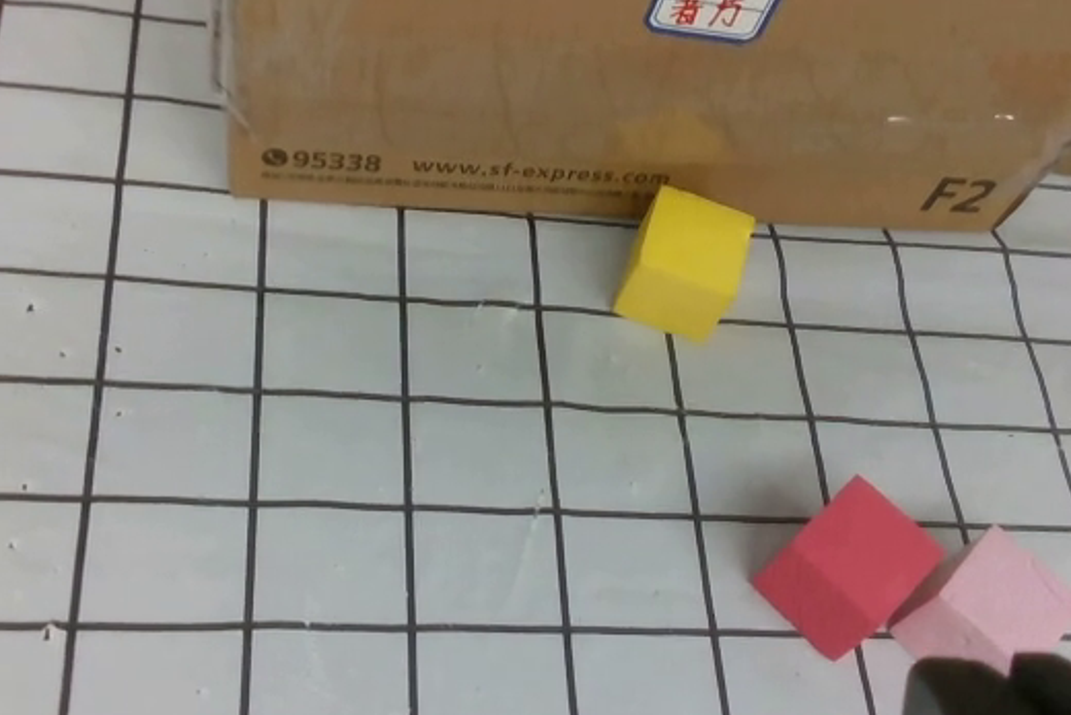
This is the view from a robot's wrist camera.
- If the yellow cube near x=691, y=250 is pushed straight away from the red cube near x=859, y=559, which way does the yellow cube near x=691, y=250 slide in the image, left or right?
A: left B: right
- A: left
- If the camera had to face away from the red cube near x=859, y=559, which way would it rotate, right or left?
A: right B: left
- B: left
